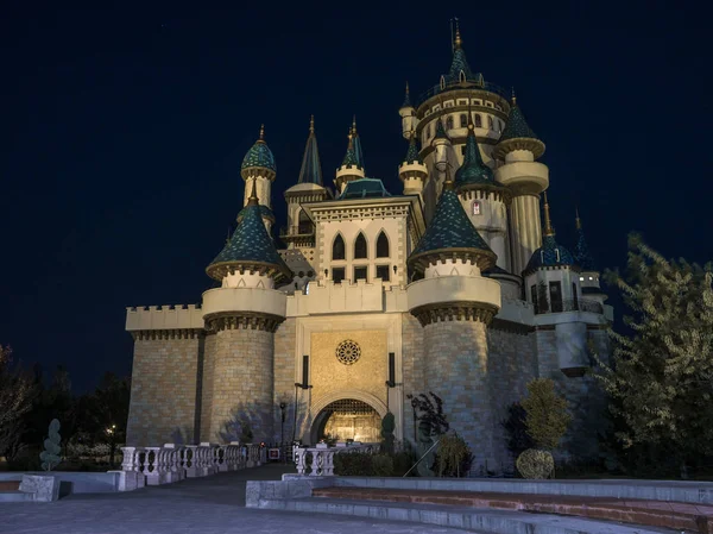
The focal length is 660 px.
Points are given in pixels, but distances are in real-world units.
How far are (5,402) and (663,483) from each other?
3111 centimetres

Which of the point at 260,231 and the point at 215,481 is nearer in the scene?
the point at 215,481

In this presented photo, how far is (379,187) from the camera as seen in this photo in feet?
118

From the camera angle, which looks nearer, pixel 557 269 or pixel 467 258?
pixel 467 258

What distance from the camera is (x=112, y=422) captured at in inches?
1800

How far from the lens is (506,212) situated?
144ft

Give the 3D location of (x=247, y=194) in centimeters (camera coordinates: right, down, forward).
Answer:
(-732, -488, 4431)

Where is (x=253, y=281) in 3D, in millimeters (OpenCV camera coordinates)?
(-4672, 648, 29922)

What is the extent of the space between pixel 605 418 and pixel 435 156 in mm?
21104

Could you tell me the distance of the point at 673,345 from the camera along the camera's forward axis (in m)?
19.5

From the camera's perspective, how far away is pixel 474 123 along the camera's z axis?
47.9 m

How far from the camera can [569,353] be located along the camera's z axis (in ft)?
105

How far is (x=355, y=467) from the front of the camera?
19.2m

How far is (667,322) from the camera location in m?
20.7

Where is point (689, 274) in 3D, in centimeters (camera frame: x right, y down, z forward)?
(1054, 23, 2081)

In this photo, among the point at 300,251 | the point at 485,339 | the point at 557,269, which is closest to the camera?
the point at 485,339

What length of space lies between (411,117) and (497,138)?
9.35 metres

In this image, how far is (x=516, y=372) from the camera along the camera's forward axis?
31234 mm

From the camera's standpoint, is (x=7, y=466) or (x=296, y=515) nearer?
(x=296, y=515)

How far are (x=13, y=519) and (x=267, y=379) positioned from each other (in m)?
18.8

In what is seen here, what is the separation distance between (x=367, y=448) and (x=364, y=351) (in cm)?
851

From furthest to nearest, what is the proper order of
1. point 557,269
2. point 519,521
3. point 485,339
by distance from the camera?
1. point 557,269
2. point 485,339
3. point 519,521

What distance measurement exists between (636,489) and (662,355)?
11.8 m
